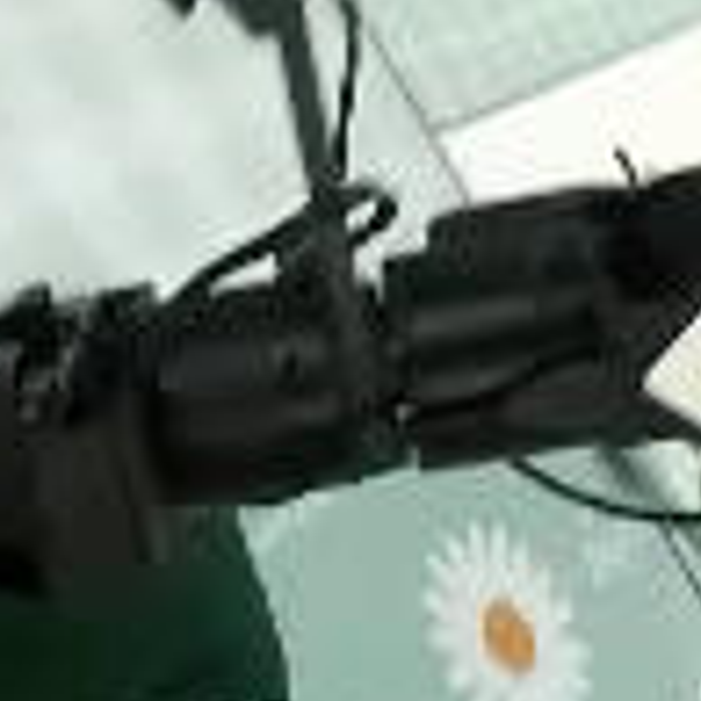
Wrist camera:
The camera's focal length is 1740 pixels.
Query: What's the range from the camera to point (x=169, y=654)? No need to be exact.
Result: The depth is 67cm.
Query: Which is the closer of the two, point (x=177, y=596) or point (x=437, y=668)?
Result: That would be point (x=177, y=596).
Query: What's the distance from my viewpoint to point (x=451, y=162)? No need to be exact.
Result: Approximately 102cm.
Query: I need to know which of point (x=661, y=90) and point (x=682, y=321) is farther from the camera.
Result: Looks like point (x=661, y=90).
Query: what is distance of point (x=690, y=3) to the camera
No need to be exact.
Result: About 135cm.
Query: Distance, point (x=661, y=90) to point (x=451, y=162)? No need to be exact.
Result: 30cm
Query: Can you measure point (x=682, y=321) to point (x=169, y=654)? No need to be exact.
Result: It's about 28cm.
